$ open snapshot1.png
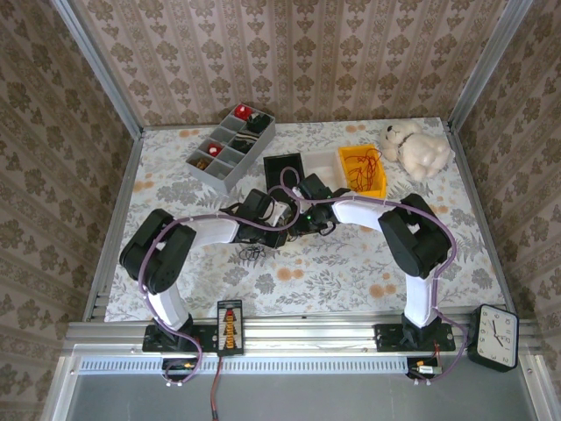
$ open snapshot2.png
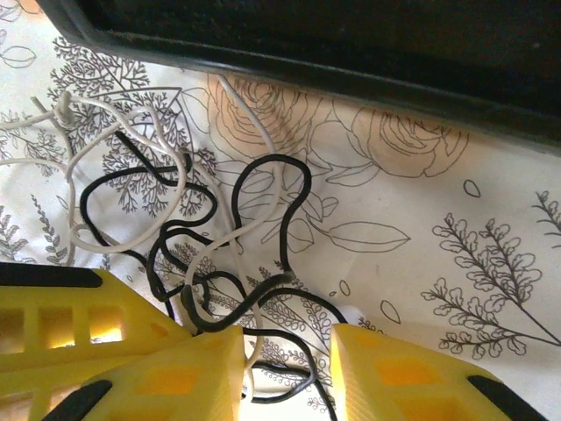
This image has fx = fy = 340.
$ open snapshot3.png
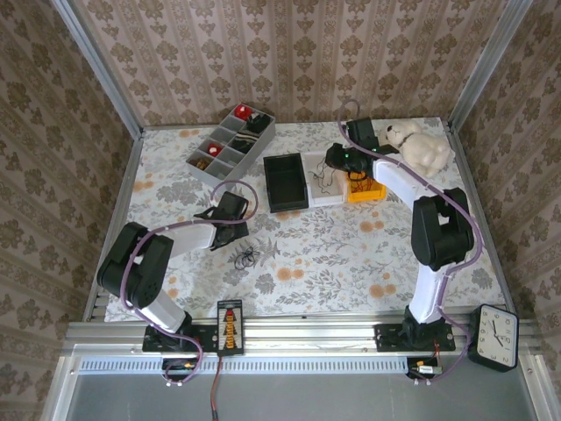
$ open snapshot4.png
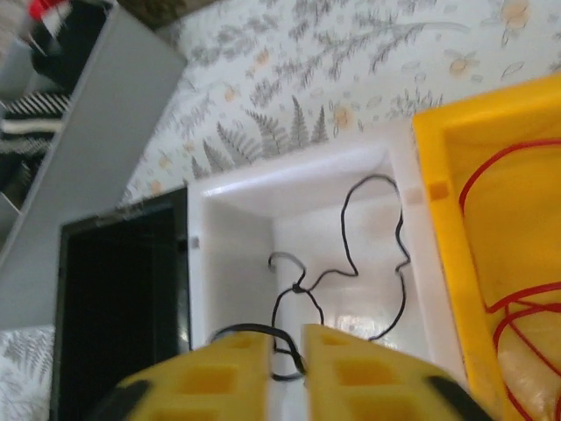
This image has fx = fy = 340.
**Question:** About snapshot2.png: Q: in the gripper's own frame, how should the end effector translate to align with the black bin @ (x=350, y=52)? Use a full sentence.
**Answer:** Lining the jaws up with the black bin @ (x=350, y=52) requires a translation of 9 millimeters right and 71 millimeters up.

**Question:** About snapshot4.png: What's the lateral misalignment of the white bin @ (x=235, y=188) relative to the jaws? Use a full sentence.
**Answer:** The side offset from the fingertips to the white bin @ (x=235, y=188) works out to 26 millimeters left.

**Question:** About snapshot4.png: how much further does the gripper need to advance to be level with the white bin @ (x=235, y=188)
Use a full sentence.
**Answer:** The fingertips would draw level with the white bin @ (x=235, y=188) after a forward move of 99 millimeters.

